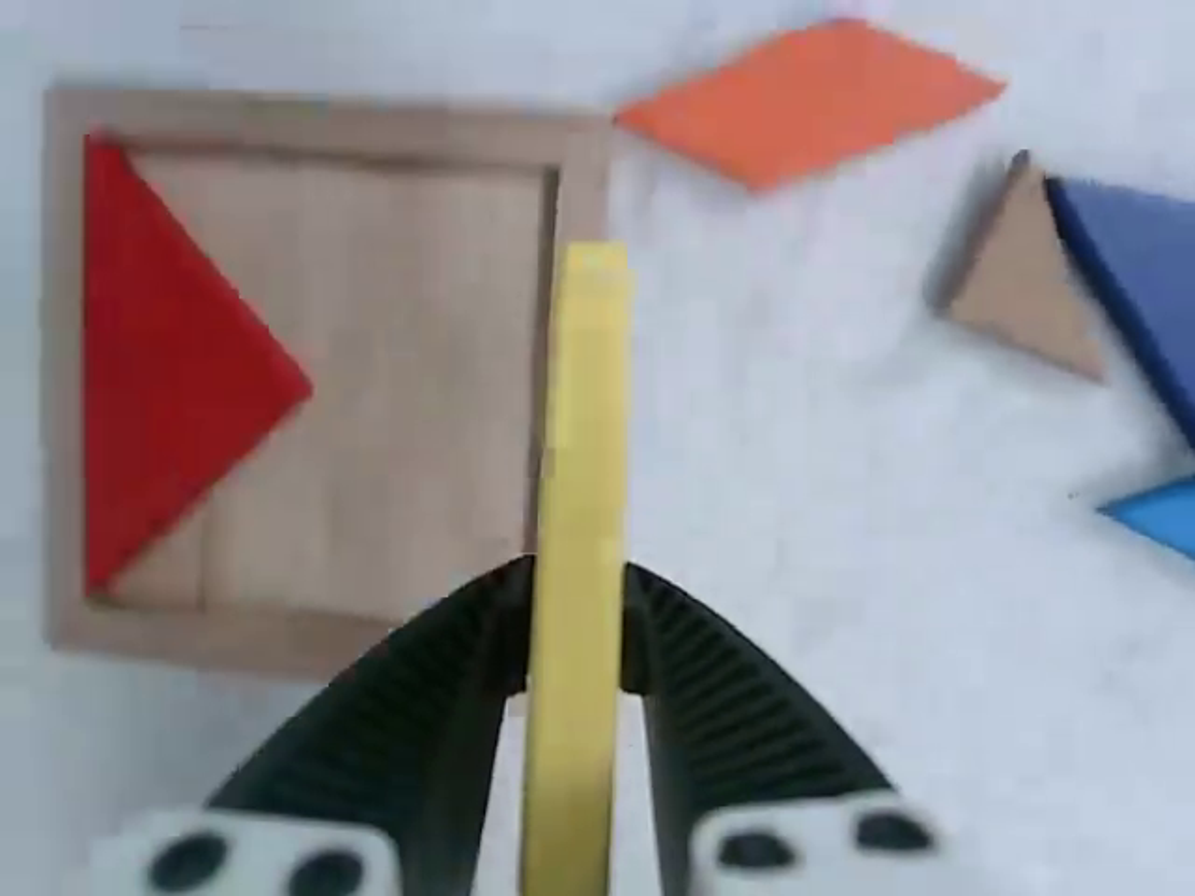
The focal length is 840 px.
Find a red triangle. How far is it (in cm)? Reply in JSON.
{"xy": [170, 353], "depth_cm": 17.9}
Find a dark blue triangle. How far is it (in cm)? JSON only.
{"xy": [1139, 260], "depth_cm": 16.3}
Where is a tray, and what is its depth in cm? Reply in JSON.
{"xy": [316, 122], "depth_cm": 17.0}
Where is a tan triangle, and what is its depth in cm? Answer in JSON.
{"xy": [1027, 279], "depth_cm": 16.6}
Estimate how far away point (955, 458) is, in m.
0.18
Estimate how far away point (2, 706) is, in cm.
20.5
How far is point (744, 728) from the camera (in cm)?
9.1
